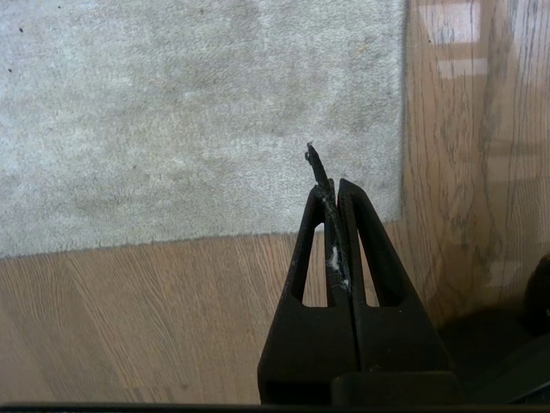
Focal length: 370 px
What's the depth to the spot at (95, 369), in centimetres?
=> 65.5 centimetres
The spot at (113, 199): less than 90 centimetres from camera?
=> yes
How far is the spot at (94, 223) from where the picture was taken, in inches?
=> 20.9 inches
